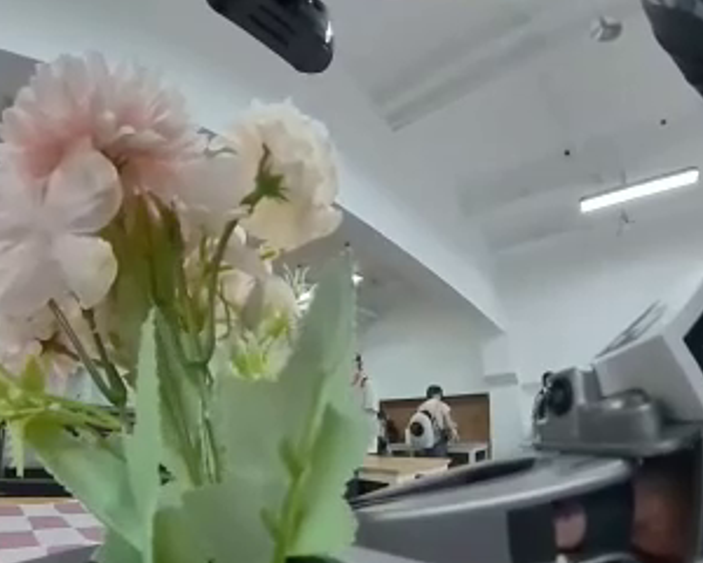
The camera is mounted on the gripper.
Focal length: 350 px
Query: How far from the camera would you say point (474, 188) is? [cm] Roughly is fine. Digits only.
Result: 468
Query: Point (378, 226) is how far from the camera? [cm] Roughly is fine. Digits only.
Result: 264
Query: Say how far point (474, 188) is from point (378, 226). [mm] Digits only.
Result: 2547
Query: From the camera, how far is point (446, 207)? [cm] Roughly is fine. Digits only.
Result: 430
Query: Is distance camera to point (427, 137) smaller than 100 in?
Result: no
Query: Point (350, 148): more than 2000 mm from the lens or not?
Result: yes
